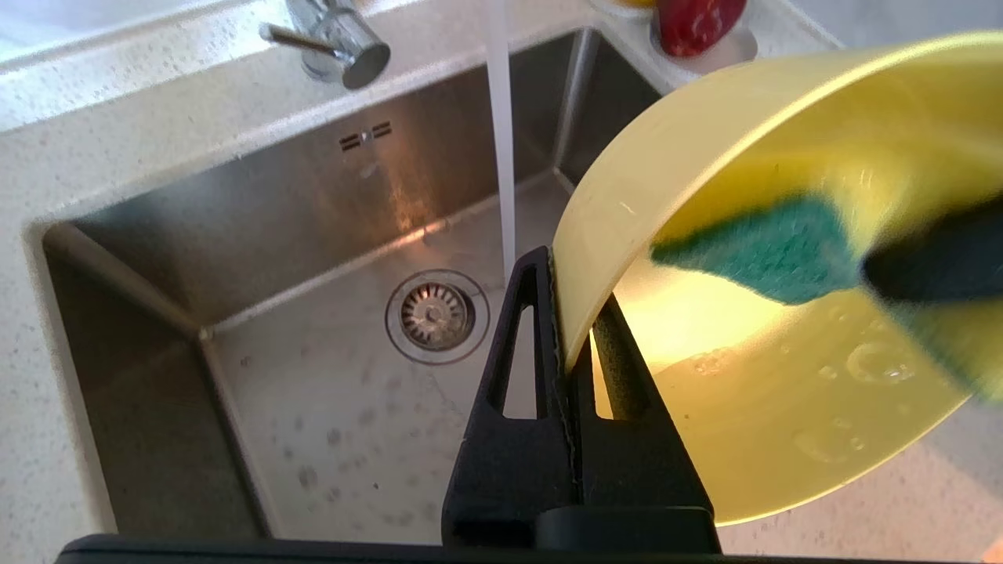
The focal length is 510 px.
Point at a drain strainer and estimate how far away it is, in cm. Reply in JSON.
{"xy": [436, 306], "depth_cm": 60.9}
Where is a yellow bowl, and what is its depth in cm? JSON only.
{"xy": [802, 388], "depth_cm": 16.3}
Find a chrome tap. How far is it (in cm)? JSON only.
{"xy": [346, 52], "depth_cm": 38.6}
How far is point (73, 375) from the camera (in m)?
0.323
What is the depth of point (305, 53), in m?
0.445
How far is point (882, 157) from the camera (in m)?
0.132
